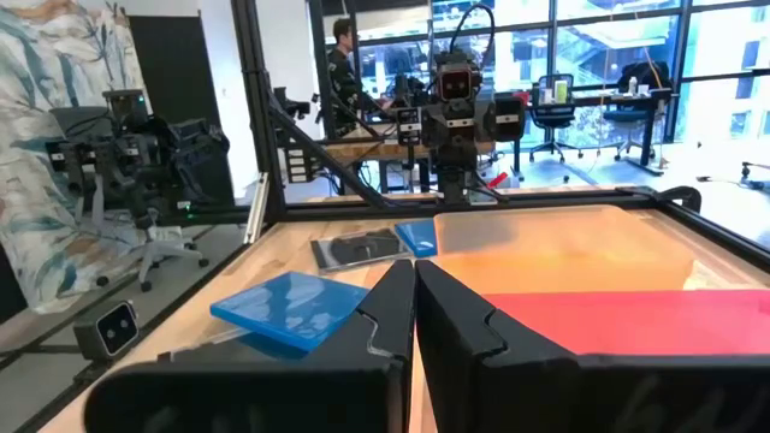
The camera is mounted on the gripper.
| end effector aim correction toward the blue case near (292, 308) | left 0.11 meters and down 0.20 meters |
